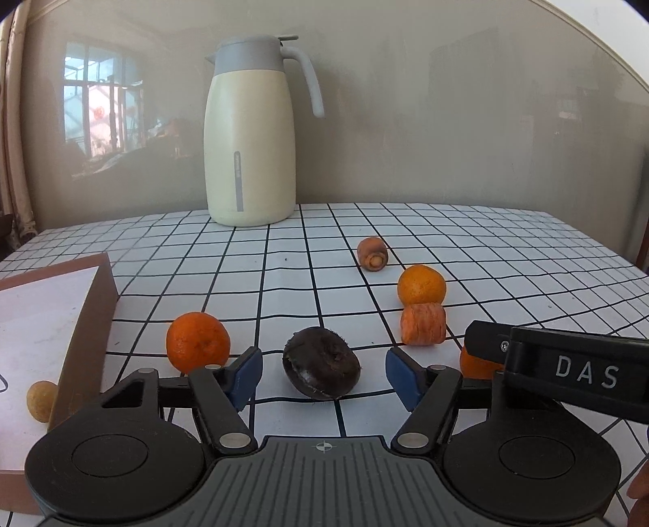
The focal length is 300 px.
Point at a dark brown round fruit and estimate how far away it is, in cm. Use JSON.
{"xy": [319, 361], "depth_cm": 14.2}
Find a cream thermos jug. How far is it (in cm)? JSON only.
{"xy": [248, 138], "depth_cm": 34.6}
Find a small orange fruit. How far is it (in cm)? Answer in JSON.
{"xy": [197, 339], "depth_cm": 15.5}
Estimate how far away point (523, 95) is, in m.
0.459
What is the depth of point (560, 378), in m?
0.063
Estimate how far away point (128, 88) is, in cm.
38.5
